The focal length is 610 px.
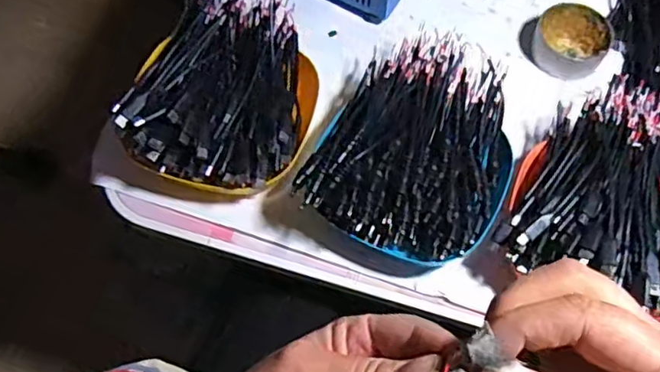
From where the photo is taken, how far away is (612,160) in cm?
40.5

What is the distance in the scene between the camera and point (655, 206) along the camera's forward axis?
396mm

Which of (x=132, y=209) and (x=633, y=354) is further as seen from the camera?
(x=132, y=209)

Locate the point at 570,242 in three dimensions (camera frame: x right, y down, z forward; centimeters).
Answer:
(15.4, 3.6, 37.6)

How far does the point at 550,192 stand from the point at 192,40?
0.286 meters

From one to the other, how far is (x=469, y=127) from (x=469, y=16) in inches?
6.03

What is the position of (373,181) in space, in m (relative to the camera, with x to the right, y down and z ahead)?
(0.029, -0.003, 0.399)

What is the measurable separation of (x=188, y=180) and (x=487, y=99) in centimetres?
23.0

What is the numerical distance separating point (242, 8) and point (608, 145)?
0.295 m

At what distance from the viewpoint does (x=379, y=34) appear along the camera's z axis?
0.542 metres

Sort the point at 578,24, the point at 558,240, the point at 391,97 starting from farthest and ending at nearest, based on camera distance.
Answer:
the point at 578,24 > the point at 391,97 > the point at 558,240

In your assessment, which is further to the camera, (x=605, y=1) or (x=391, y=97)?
(x=605, y=1)

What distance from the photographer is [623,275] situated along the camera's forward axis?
1.206 ft

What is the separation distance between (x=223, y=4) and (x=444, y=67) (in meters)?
0.180

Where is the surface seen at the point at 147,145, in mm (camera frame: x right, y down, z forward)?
(-124, -28, 425)

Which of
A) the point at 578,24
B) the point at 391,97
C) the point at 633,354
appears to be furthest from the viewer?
the point at 578,24

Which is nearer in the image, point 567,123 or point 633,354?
point 633,354

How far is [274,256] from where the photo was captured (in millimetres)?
443

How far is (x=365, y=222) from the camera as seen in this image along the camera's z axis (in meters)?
0.402

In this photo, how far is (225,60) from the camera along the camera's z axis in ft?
1.539

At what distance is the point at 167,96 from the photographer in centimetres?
44.8

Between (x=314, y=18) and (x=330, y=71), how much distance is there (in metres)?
0.058

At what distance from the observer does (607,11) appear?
0.549 meters
